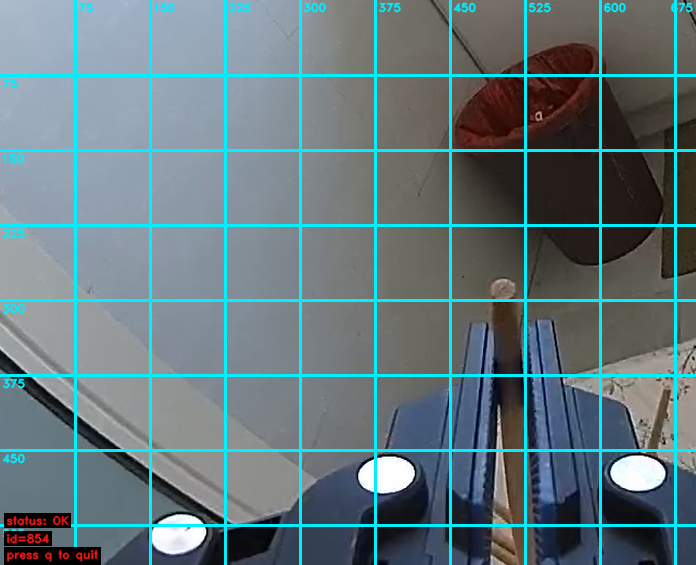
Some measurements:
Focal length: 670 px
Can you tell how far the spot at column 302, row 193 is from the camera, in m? 0.818 m.
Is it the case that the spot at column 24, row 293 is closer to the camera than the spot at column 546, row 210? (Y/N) Y.
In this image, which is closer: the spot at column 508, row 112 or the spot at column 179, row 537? The spot at column 179, row 537.
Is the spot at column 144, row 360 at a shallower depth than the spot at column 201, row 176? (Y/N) Y.
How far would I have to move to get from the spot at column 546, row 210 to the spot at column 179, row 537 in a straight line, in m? 1.009 m.
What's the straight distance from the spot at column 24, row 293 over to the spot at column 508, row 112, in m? 0.870 m.
